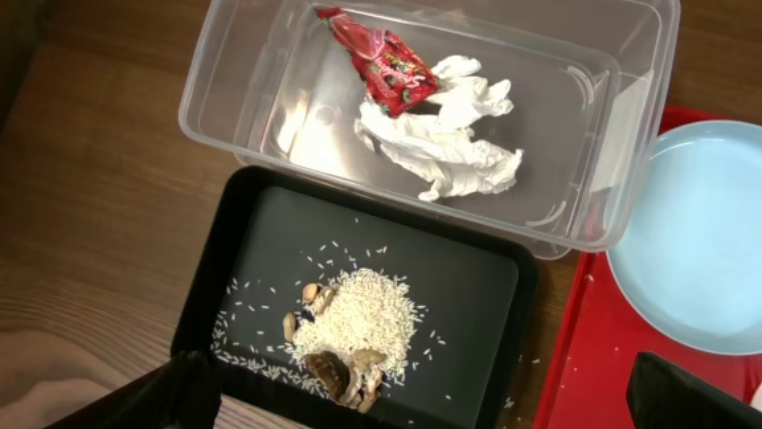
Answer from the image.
Is the red wrapper less than 7 cm wide from edge to edge? yes
In terms of the image's left and right, which way does the black tray at (283,216) go to reach the red wrapper? right
In the image, to move the black tray at (283,216) to the red wrapper, is the direction down or up? up
